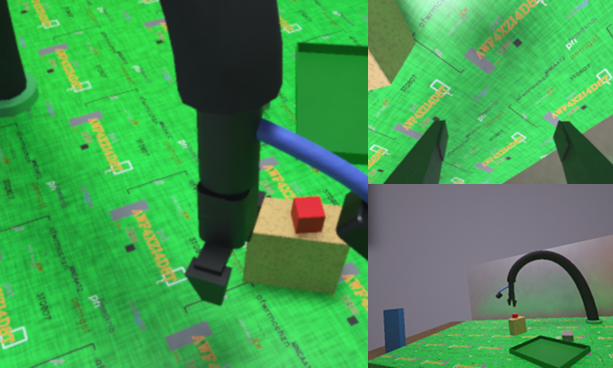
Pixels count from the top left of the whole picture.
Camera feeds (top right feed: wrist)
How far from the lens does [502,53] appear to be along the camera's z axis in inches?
9.93

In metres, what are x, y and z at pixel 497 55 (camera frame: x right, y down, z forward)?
(0.010, -0.051, 0.253)

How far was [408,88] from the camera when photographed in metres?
0.27

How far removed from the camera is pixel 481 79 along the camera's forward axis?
0.900ft

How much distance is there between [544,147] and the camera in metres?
0.39

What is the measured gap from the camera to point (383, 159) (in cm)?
36.2

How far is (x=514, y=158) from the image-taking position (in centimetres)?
40.5

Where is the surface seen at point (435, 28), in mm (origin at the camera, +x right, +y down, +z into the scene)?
(-68, -79, 220)

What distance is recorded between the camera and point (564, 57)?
0.27 m

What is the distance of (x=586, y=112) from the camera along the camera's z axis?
1.129 ft

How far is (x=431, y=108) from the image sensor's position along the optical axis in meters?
0.30
